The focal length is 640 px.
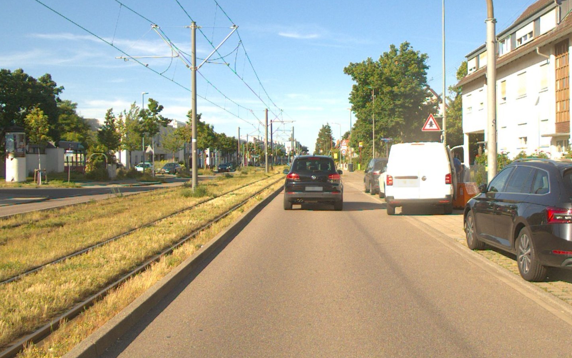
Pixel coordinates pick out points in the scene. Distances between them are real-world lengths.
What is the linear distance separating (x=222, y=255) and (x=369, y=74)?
2272 inches

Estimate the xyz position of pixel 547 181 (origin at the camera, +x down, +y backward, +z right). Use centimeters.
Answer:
(3, -775, 321)

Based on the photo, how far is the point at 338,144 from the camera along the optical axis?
227 ft

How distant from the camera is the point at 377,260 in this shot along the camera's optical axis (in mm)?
9737

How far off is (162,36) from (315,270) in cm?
2123

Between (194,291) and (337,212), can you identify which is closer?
(194,291)

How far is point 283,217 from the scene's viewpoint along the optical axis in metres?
17.2

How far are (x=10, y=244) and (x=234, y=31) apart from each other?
17513 millimetres

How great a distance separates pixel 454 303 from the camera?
265 inches

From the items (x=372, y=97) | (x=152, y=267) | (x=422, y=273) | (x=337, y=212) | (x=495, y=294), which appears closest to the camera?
(x=495, y=294)

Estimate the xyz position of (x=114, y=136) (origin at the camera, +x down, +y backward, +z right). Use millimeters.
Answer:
(-3790, -61365, -16023)

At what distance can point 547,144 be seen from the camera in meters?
32.5

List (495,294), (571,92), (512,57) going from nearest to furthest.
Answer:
(495,294)
(571,92)
(512,57)

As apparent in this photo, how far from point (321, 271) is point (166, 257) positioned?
256cm

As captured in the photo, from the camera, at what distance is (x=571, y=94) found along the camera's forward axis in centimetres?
2919

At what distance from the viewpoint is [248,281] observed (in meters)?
8.16

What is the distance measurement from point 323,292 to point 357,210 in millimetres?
12515

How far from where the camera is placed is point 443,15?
28.5m

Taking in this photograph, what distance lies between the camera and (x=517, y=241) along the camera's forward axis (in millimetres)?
8487

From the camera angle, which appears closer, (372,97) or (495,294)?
(495,294)

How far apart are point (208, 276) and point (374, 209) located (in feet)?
40.6

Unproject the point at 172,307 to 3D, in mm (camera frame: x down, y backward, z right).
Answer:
(1288, -6927, -1194)

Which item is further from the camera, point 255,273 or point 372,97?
point 372,97
